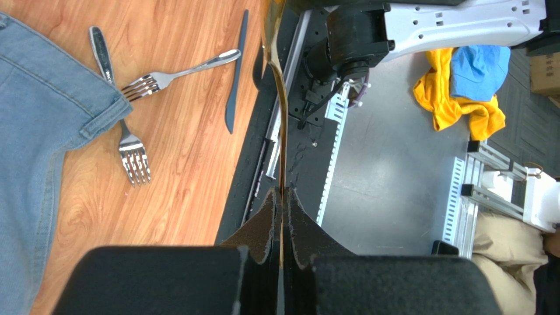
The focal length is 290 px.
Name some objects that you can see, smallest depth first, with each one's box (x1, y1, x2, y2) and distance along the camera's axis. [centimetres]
1. blue denim jeans: [0, 12, 132, 315]; 27.9 cm
2. silver fork: [89, 26, 151, 187]; 34.1 cm
3. silver fork: [121, 49, 241, 102]; 35.5 cm
4. blue knife: [225, 10, 248, 134]; 41.1 cm
5. yellow cloth: [413, 48, 505, 140]; 60.0 cm
6. blue cloth: [450, 45, 511, 102]; 65.8 cm

